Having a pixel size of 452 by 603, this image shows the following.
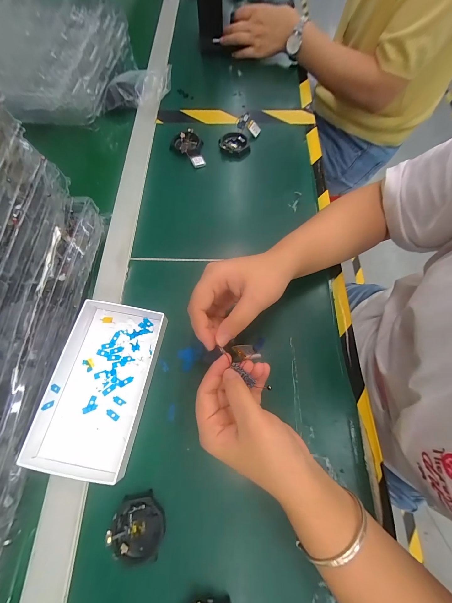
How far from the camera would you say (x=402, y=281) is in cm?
36.6

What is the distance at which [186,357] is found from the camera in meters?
0.305

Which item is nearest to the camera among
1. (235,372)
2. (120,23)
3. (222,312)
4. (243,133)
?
(235,372)

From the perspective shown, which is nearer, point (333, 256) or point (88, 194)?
point (333, 256)

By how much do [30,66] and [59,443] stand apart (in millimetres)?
604

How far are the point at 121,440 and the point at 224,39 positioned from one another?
75.0cm

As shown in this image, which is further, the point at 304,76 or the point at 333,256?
the point at 304,76

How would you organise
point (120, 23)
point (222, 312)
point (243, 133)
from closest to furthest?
point (222, 312) < point (243, 133) < point (120, 23)

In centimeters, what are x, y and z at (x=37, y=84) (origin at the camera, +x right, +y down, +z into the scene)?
(-31.9, -36.7, 41.6)

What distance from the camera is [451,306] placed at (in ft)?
0.714

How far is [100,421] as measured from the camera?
272 mm

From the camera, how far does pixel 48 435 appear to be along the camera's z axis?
265 mm

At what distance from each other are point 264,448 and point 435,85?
74.1 cm

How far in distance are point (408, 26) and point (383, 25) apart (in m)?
0.081

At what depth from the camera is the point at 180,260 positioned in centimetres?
35.2

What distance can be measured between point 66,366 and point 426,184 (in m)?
0.435

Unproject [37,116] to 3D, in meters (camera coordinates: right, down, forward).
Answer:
(-0.335, -0.327, 0.437)

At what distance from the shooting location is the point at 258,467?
0.190m

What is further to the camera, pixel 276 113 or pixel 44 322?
pixel 276 113

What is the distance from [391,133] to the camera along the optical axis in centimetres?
59.0

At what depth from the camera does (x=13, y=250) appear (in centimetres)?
24.6

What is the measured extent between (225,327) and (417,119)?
0.715 meters

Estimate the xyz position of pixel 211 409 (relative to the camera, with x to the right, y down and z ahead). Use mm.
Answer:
(-13, 95, 216)
